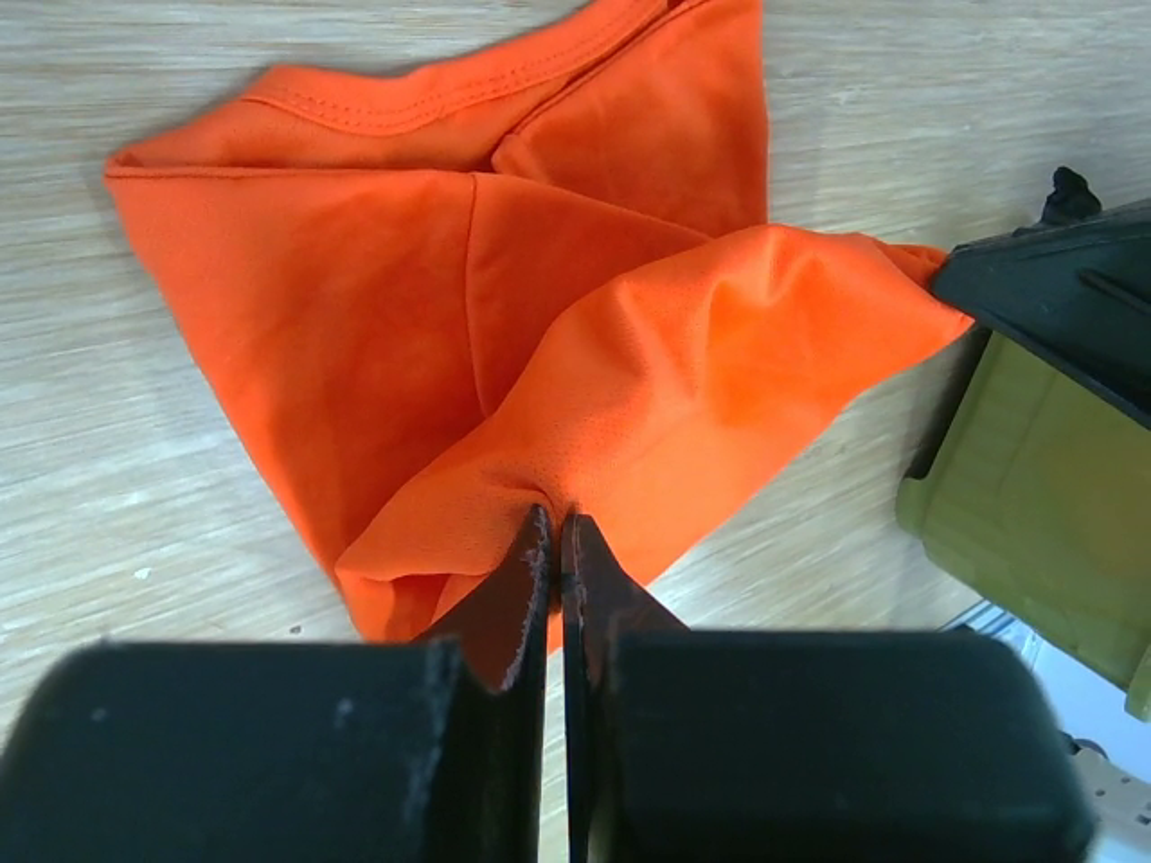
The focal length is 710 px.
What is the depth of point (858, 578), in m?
0.496
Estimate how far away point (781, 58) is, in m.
0.280
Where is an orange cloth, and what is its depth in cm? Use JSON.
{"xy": [473, 288], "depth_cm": 23.0}
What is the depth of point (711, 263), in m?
0.183
